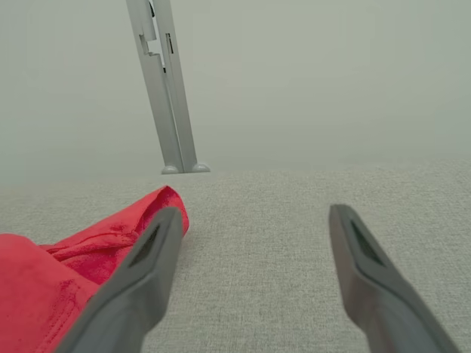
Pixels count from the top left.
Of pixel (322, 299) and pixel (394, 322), pixel (394, 322) is higher.
